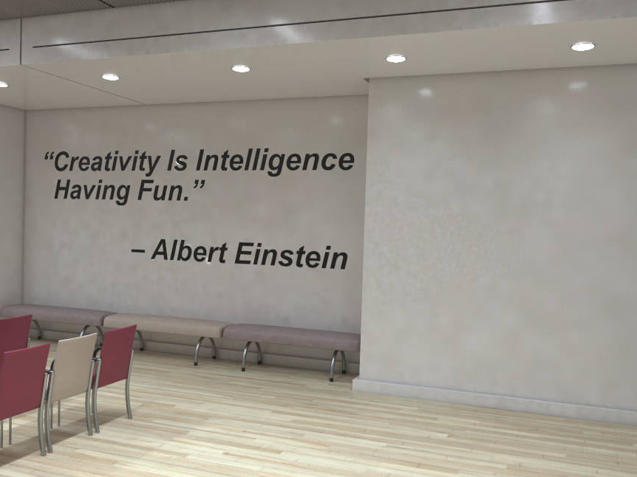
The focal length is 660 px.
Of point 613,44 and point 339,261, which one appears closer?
point 613,44

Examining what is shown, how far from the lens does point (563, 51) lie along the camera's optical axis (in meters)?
6.03

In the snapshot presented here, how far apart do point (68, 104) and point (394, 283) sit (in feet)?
18.1

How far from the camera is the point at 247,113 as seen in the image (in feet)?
28.9

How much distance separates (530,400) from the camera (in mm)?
6715

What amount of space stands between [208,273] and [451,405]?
3831 millimetres

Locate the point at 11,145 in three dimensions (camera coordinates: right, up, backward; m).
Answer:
(-4.65, 1.41, -9.85)

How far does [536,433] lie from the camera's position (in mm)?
6040

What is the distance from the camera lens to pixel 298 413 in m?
6.42

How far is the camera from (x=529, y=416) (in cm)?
657

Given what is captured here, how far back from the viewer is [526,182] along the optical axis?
6782mm

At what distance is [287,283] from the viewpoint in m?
8.62

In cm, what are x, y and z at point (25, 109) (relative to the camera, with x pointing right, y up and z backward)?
(-448, 197, -998)

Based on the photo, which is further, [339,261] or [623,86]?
[339,261]

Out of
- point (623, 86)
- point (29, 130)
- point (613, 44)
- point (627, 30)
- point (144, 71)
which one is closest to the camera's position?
point (627, 30)

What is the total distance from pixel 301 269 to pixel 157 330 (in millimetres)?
2078

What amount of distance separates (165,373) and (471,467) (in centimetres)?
414

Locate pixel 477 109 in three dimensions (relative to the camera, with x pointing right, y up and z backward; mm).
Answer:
(1672, 1354, -6944)

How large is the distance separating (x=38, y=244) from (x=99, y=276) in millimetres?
1231

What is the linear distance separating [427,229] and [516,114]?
4.89 feet

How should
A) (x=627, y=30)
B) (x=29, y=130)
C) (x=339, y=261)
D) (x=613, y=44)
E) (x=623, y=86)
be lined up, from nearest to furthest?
(x=627, y=30) → (x=613, y=44) → (x=623, y=86) → (x=339, y=261) → (x=29, y=130)

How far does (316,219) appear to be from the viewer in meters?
8.47
